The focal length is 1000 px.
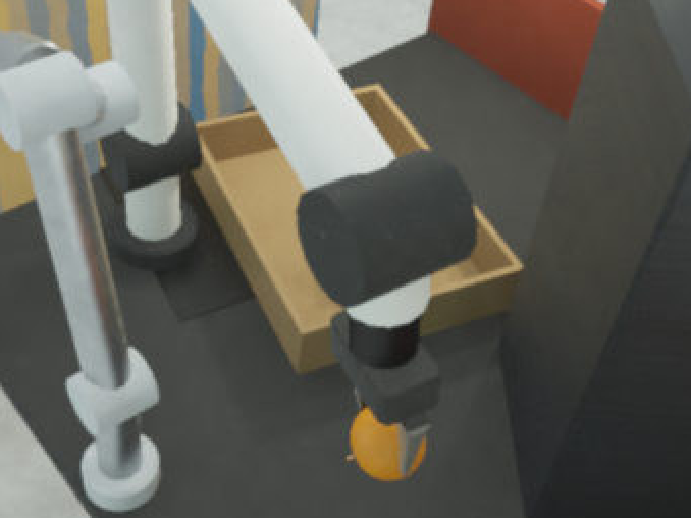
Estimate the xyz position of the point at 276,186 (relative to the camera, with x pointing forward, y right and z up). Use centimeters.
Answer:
(141.4, -9.9, 10.3)

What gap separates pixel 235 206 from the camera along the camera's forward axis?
127.3 cm

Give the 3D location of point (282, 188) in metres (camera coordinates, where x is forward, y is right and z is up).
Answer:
(1.412, -0.090, 0.100)

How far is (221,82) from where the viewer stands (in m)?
1.940

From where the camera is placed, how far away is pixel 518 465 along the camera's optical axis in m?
1.131

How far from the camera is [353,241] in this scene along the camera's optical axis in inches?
26.30

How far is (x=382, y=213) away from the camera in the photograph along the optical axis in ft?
2.224

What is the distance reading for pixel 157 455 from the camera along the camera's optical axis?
3.490ft

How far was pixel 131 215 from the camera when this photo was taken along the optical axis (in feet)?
4.115

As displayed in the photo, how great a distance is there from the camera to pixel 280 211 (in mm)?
1380

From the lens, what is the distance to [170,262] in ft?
4.188

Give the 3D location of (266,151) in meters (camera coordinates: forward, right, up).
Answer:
(1.465, -0.118, 0.158)
